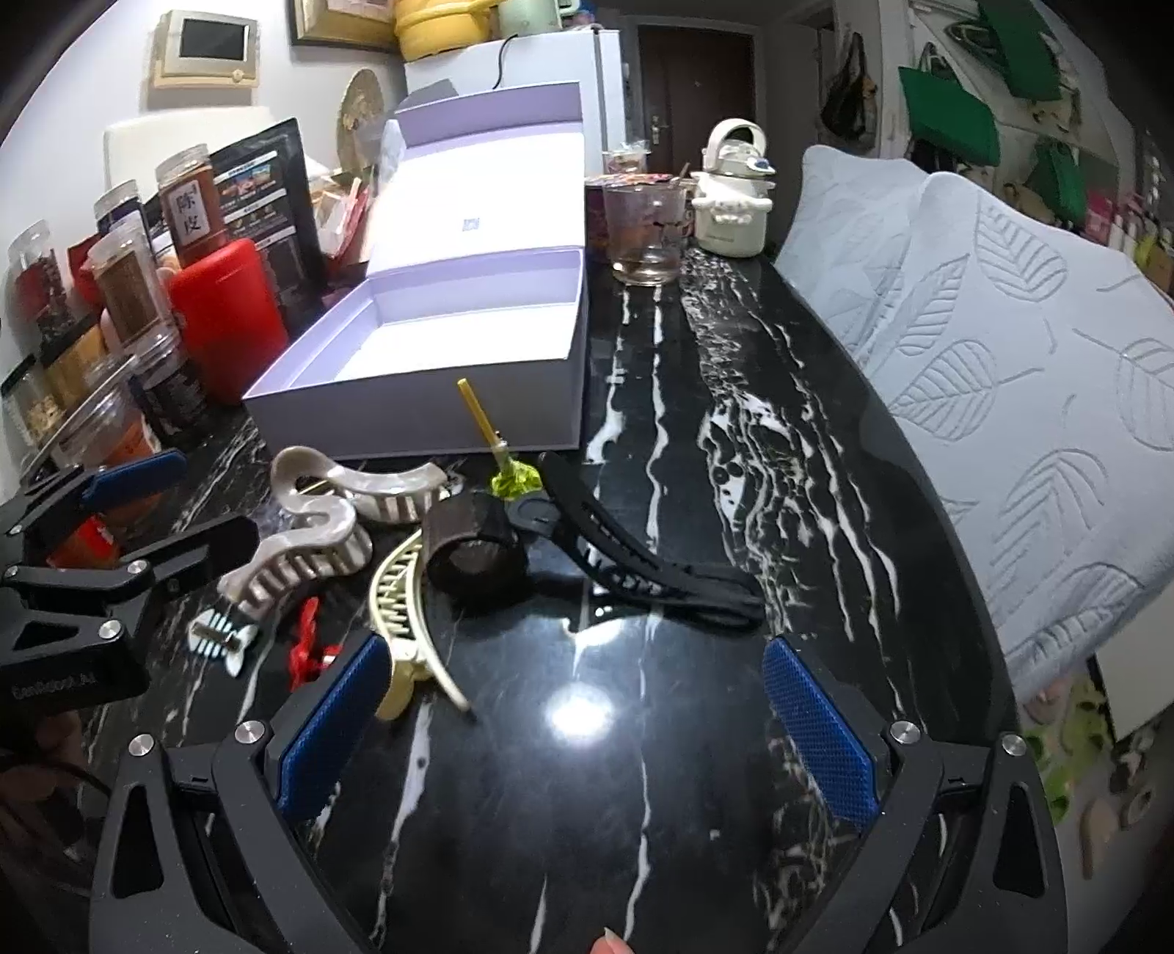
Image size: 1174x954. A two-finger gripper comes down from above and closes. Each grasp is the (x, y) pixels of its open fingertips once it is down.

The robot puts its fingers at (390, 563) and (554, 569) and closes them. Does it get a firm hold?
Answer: No

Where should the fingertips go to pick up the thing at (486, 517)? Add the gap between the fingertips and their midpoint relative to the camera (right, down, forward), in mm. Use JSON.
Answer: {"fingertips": [[577, 582], [600, 478]], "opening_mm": 53, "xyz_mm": [5, 10, 176]}

